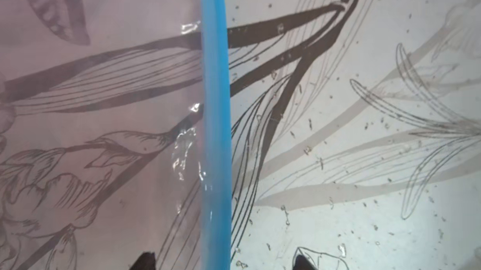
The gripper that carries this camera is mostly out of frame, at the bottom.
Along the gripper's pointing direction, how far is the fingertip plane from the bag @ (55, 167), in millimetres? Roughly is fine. 49
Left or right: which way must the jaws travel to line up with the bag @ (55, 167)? left
